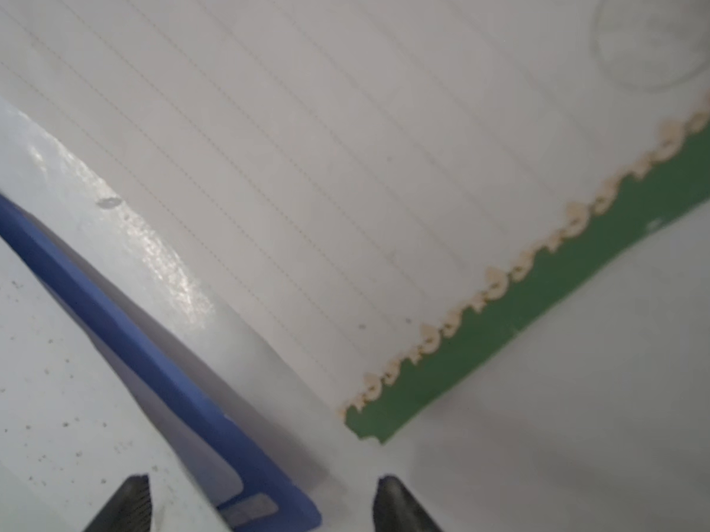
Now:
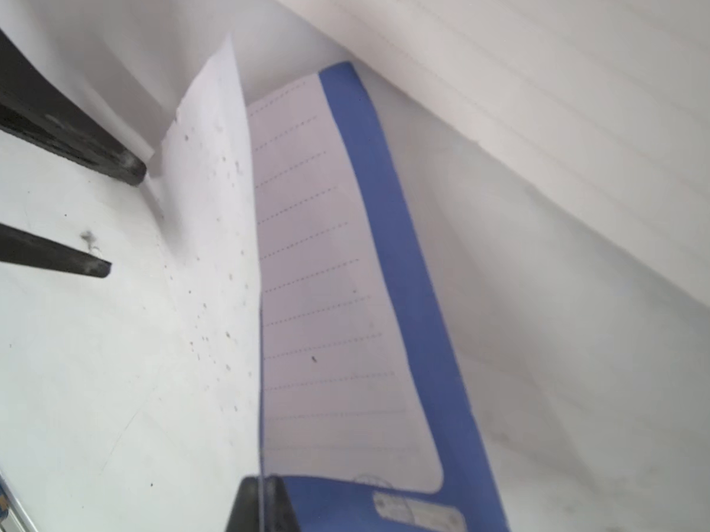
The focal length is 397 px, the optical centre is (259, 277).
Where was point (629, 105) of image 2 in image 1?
[239, 191]
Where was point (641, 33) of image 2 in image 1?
[241, 130]
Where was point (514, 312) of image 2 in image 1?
[182, 356]
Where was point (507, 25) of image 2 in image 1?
[143, 95]
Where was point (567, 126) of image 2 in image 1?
[200, 199]
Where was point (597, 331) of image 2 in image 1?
[242, 376]
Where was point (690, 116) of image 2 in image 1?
[279, 209]
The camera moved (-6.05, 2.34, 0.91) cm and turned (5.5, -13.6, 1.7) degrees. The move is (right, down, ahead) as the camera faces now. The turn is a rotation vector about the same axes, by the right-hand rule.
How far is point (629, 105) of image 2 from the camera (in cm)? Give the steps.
Match in image 1: (239, 191)
Lens distortion: small, but non-square pixels can throw off triangulation
Depth by eye: about 8.2 cm
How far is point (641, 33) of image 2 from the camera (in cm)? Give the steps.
Match in image 1: (241, 130)
Lens distortion: small, but non-square pixels can throw off triangulation
Depth by eye: about 7.9 cm
